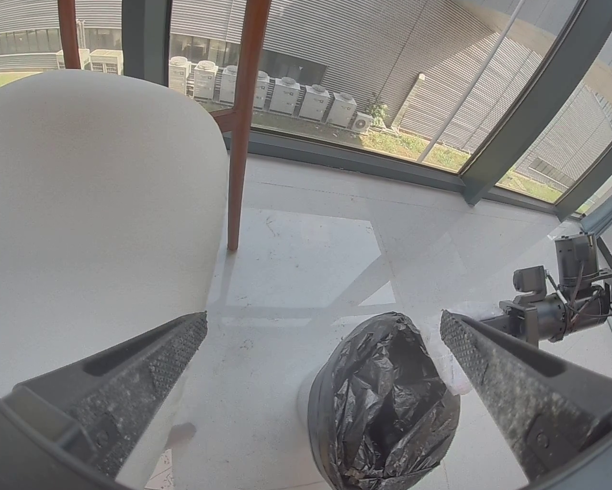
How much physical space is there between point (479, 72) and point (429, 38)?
0.289 meters

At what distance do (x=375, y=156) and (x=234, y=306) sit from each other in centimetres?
79.1

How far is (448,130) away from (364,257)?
721 millimetres

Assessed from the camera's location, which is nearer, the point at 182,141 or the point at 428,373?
the point at 182,141

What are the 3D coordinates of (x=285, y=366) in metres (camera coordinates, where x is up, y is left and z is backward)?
(-0.265, 0.044, -0.529)

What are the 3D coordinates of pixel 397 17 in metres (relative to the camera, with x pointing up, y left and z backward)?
(0.683, -0.283, -0.531)

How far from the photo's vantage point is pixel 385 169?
96.0 centimetres

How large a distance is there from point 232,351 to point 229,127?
0.439 m

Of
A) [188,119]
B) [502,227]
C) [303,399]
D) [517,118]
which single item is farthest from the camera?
[502,227]

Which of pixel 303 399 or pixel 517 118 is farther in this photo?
pixel 517 118

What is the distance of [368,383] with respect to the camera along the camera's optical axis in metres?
0.305

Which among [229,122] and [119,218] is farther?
[229,122]

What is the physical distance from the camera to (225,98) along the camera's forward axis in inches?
28.31

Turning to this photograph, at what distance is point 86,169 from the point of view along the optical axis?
0.136 m

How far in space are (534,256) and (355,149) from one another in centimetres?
120.0

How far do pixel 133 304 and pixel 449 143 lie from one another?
4.137ft

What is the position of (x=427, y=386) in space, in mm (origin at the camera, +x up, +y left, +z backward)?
(-230, -186, -352)

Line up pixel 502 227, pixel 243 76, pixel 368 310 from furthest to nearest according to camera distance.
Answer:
pixel 502 227 > pixel 368 310 > pixel 243 76

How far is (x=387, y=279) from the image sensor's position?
735 mm

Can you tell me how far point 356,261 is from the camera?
2.410 ft

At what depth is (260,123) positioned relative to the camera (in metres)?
0.815

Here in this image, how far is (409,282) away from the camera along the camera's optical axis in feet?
2.466

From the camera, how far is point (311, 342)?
1.877 ft
